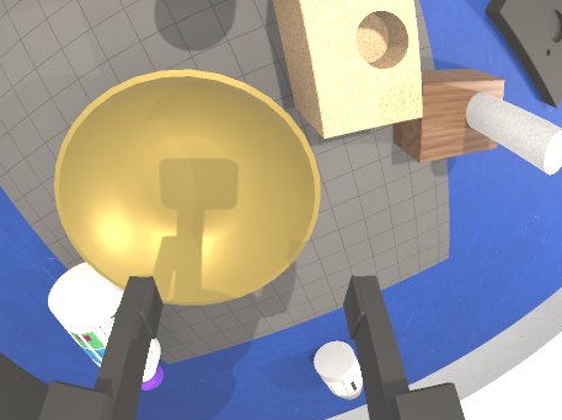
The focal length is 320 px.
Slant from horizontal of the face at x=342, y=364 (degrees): 89 degrees
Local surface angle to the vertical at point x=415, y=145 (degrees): 2 degrees
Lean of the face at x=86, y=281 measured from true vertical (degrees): 0 degrees
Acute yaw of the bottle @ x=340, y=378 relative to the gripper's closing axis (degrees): 67 degrees
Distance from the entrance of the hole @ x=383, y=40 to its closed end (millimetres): 18 millimeters
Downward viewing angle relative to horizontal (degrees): 56 degrees
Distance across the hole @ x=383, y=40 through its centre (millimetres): 25 millimeters
